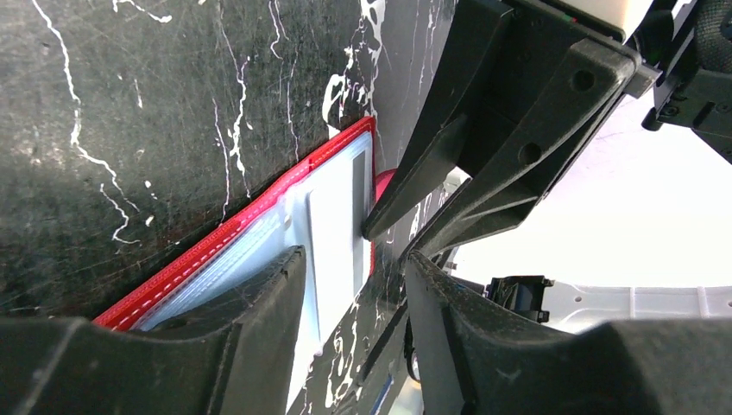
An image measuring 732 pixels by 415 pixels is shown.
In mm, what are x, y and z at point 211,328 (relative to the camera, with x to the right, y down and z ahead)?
(-28, 22, 70)

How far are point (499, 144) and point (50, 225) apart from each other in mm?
178

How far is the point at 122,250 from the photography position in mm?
85

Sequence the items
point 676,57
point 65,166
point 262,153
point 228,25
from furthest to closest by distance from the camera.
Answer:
point 676,57, point 262,153, point 228,25, point 65,166

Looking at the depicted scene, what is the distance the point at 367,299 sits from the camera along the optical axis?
260 mm

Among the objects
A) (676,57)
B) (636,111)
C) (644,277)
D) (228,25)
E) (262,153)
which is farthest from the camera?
(644,277)

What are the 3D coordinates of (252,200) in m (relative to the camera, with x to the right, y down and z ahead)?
(-0.035, -0.004, 0.124)

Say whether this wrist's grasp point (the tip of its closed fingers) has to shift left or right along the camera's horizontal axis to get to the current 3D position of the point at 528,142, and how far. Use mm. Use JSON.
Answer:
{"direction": "right", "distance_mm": 68}

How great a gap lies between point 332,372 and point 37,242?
19.4 centimetres

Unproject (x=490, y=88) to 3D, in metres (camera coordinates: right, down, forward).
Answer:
(0.063, -0.058, 0.178)

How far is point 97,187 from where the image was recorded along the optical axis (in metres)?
0.077

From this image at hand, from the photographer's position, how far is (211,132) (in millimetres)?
101

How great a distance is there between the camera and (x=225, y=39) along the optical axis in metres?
0.099

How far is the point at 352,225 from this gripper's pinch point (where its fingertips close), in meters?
0.039

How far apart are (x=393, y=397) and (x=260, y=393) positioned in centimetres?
38.8

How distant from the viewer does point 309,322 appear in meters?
0.168

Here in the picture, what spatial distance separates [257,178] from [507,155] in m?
0.098

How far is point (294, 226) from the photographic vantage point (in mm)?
143

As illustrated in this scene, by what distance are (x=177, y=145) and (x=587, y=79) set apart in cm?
13.5

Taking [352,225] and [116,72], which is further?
[352,225]

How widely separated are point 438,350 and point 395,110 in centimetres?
16.8

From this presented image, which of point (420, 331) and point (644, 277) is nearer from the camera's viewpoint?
point (420, 331)

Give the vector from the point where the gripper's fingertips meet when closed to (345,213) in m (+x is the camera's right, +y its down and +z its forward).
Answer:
(-0.004, -0.017, 0.028)

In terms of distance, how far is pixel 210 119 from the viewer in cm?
10.0

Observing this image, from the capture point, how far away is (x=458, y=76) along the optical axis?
169mm

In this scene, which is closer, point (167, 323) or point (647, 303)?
point (167, 323)

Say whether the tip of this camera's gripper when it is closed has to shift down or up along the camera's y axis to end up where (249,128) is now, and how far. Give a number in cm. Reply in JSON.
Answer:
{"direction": "up", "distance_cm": 4.3}
